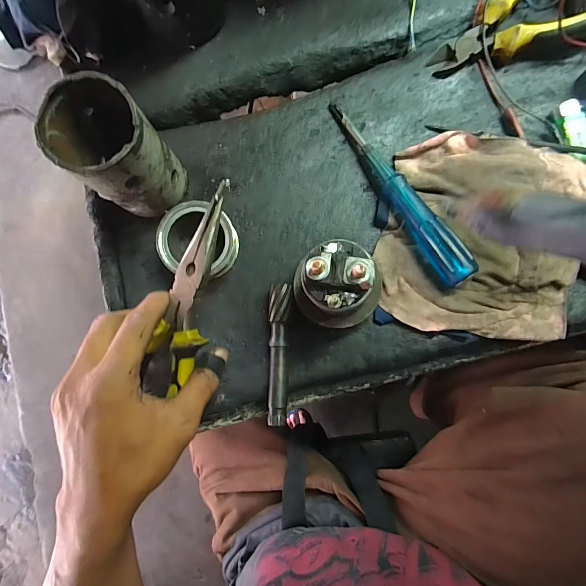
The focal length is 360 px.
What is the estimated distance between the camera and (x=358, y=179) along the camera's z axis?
1.078ft

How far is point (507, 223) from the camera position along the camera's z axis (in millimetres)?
155

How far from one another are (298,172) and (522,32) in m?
0.213

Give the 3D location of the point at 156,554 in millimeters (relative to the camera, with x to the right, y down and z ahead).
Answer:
(-431, 828, 1133)

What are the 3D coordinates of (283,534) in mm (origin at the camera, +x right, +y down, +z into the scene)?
(-11, 278, 412)

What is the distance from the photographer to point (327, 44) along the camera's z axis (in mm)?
334

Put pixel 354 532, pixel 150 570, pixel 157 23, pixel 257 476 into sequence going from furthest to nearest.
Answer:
pixel 150 570 → pixel 257 476 → pixel 354 532 → pixel 157 23

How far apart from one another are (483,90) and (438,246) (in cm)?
15.7

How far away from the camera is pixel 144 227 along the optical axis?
0.334 metres

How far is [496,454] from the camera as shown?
32.9cm

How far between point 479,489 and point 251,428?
1.123 feet

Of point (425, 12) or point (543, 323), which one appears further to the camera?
point (425, 12)

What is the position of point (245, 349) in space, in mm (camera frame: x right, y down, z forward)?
(-43, 51, 326)

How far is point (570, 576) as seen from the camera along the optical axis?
1.026 ft

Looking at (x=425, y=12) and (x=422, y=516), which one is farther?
(x=422, y=516)

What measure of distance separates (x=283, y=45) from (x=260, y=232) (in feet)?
0.582

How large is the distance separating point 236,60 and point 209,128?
0.069m

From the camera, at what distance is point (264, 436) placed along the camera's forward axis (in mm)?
565

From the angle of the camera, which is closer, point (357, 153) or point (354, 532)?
point (357, 153)

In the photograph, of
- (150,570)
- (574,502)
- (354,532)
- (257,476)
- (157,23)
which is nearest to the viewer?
(574,502)

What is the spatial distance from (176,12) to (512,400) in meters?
0.453

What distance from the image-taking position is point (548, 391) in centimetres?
30.1

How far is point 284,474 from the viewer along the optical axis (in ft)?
1.643
